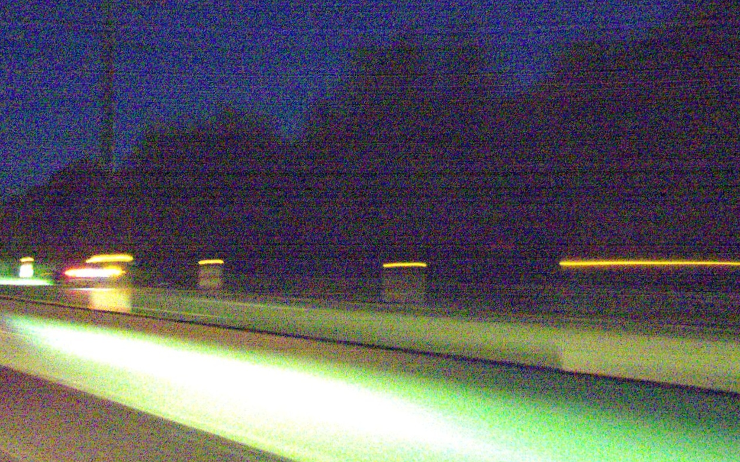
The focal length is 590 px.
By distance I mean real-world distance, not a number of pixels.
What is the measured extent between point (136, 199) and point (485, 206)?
1321 inches

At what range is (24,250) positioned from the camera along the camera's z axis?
206 ft

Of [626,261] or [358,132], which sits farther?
[358,132]

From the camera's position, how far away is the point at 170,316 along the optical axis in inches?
576

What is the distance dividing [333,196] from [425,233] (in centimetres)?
660

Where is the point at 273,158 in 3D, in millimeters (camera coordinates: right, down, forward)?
(-6559, -4734, 39739)

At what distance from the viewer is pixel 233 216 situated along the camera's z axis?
40.5m

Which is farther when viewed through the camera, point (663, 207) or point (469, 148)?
point (469, 148)

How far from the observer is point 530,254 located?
25653 millimetres

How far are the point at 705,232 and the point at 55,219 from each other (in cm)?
6459

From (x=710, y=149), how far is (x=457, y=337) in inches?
680

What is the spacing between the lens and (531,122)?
2880 cm

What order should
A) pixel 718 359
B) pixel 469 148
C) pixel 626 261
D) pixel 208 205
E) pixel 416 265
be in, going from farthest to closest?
pixel 208 205 → pixel 469 148 → pixel 416 265 → pixel 626 261 → pixel 718 359

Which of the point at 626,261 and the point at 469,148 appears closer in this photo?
the point at 626,261

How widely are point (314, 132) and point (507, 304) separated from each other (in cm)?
2837

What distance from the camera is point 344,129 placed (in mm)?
36786

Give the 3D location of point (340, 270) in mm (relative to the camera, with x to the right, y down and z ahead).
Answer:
(-1619, 2024, 31198)

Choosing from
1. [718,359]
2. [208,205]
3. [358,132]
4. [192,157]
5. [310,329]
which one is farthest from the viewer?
[192,157]

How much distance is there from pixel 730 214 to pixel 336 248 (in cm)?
1871

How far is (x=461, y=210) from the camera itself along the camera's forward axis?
30.1 m

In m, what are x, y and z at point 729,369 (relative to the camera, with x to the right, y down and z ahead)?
(4.94, 1.86, 8.37)

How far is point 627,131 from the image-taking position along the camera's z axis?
26.8 metres

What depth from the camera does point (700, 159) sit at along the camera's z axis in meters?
23.8
